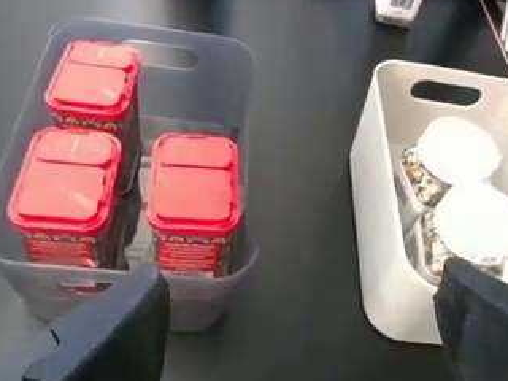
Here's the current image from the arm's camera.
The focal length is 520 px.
Which side of the white cap at (456, 146) is its near side to the gripper, left or right, as the camera sees it? left
Without any mirroring error, which side of the gripper does the white cap at (456, 146) show up on in the camera image, right or left? right
